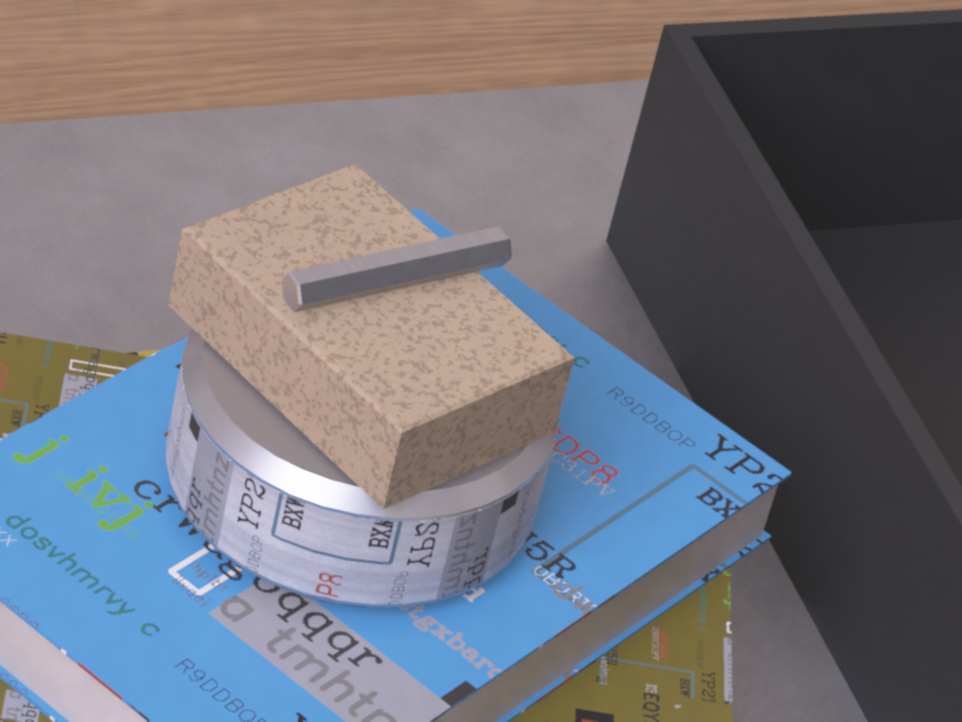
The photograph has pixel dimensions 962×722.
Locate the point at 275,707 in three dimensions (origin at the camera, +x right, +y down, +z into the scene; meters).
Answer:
(-0.044, 0.074, 0.836)

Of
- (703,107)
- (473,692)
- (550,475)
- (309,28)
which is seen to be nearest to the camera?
(473,692)

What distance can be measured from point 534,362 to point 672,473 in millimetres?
83

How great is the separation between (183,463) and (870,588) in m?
0.191

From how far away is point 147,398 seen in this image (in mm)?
903

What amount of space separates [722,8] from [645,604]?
5.900ft

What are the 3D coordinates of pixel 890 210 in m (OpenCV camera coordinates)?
(0.117, -0.043, 1.118)

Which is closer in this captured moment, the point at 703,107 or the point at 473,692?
the point at 473,692

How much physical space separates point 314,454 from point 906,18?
0.296 metres

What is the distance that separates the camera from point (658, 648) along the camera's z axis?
90.4 cm

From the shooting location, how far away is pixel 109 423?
0.894m

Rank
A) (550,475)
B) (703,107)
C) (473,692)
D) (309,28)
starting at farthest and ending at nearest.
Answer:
1. (309,28)
2. (703,107)
3. (550,475)
4. (473,692)

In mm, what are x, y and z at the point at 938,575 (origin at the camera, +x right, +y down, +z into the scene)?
(108, 51, 929)

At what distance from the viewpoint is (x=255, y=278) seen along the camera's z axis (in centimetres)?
85.0

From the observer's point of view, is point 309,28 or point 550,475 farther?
point 309,28

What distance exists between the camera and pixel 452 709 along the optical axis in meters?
0.851

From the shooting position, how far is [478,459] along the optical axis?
850mm

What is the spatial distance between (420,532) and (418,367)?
37 mm

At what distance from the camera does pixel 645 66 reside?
8.551 ft

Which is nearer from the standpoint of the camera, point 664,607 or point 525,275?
point 664,607

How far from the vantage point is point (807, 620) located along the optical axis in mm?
993

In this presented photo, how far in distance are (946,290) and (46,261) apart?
254 millimetres

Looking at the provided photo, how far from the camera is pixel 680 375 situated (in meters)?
1.057
